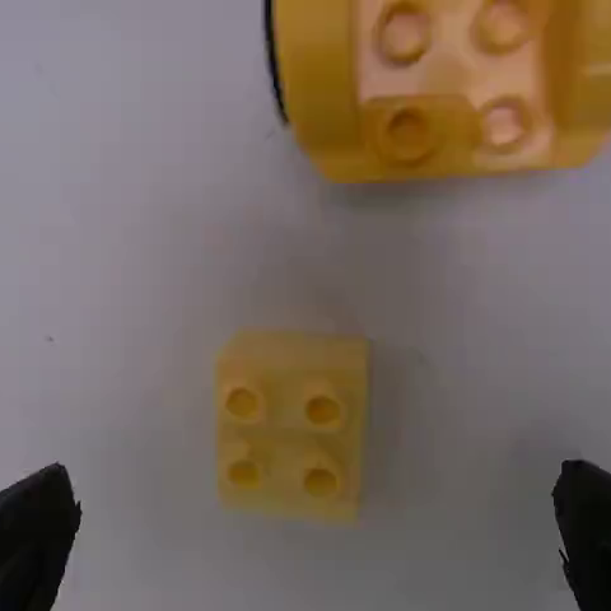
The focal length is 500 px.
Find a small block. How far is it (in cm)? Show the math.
Location: (281, 439)
Edges: (282, 515), (296, 331)
Size in the image = sqrt((296 - 282)^2 + (515 - 331)^2) = 185 px
True size: about 4.1 cm
Distance = focal length * true size / size in the image = 500 * 4.1 / 185 = 11.1 cm
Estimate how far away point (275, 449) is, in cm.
10.5
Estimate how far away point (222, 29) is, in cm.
10.4
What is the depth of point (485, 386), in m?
0.118
